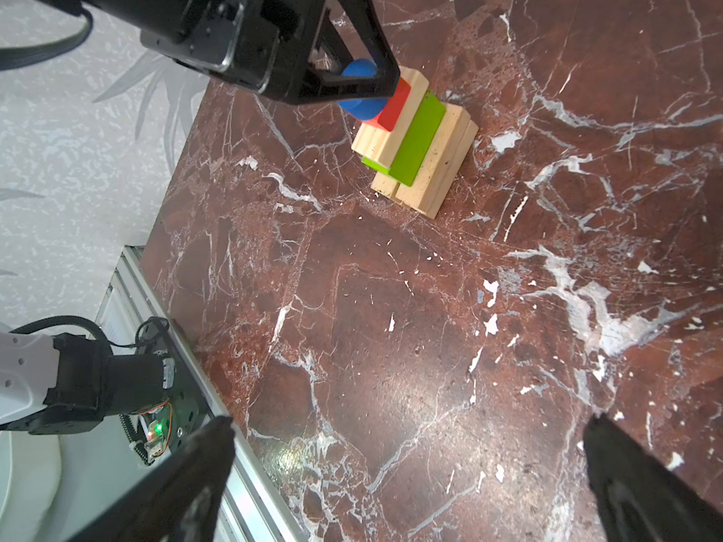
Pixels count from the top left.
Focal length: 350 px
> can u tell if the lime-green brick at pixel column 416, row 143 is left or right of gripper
For the lime-green brick at pixel column 416, row 143, it's right.
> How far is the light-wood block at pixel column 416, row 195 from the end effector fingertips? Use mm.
181 mm from the fingertips.
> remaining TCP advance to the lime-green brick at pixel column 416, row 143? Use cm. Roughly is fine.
19 cm or so.
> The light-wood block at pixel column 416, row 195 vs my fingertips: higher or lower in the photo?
In the photo, the light-wood block at pixel column 416, row 195 appears higher than the fingertips.
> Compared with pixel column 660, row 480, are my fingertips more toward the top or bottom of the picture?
The fingertips are closer to the top edge than pixel column 660, row 480.
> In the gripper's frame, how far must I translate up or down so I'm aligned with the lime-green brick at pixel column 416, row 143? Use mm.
Move 28 mm up.
